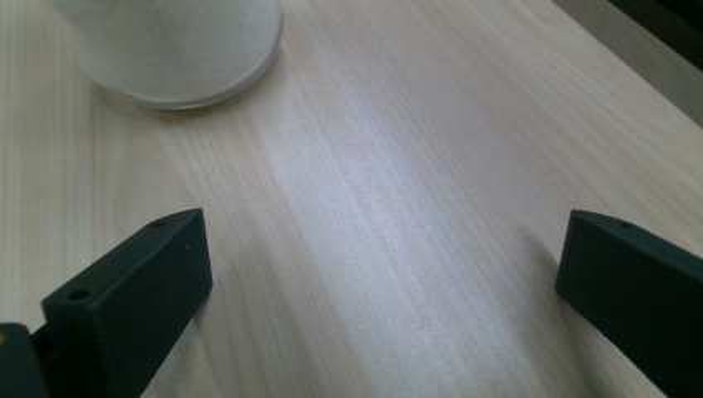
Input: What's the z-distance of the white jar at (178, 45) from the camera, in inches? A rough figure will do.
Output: 5 in.
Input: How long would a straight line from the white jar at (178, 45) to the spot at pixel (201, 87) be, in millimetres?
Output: 20 mm.
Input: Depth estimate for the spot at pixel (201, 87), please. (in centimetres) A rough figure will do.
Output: 15 cm.
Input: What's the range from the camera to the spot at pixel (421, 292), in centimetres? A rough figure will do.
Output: 13 cm.
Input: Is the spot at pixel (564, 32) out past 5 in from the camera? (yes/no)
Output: Yes.
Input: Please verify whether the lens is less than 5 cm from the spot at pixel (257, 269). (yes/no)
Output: No.
